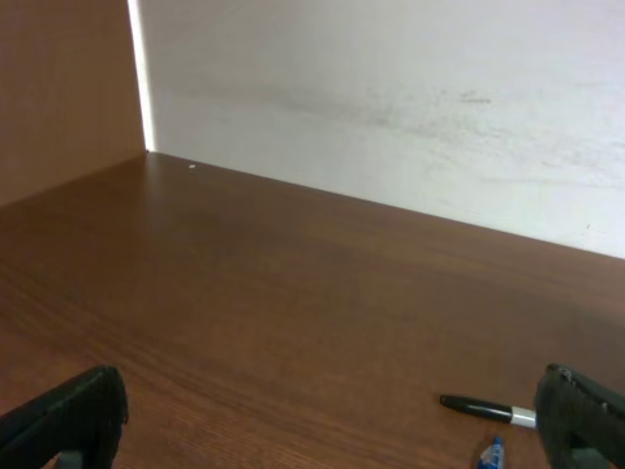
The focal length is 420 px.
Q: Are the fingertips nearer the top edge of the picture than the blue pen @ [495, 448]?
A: Yes.
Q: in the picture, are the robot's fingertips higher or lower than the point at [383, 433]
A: Higher.
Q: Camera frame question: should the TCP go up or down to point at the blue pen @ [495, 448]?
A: Down.
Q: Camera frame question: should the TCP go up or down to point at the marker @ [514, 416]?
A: Down.
